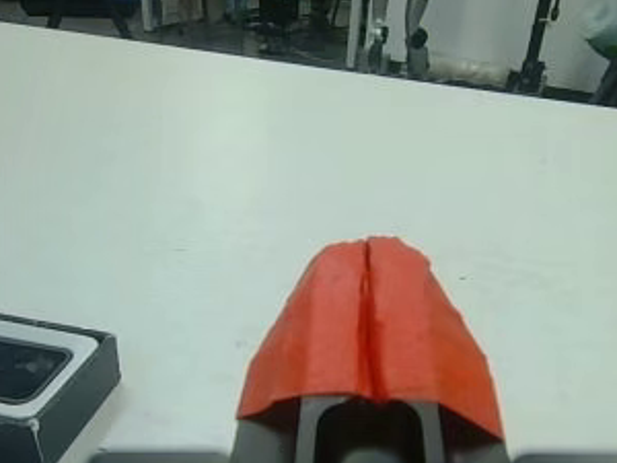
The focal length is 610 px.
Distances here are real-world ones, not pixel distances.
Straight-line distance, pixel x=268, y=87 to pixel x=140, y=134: 7 inches.
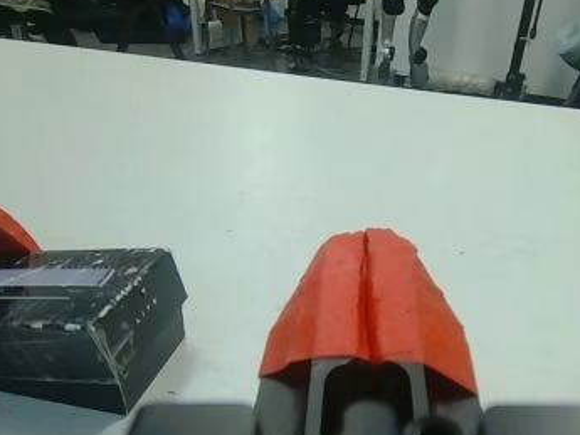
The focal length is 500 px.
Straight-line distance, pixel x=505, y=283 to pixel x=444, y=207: 4 inches.
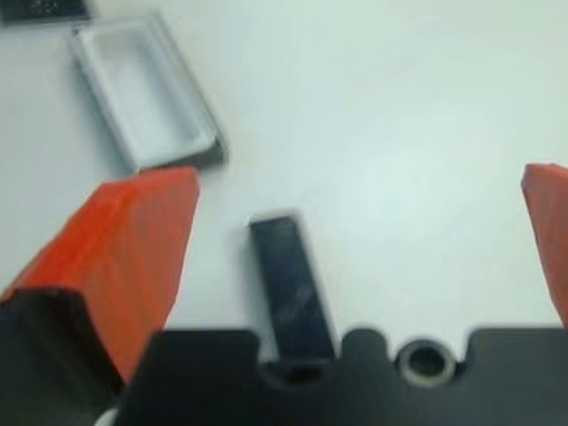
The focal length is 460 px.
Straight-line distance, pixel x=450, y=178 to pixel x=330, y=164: 3 inches.
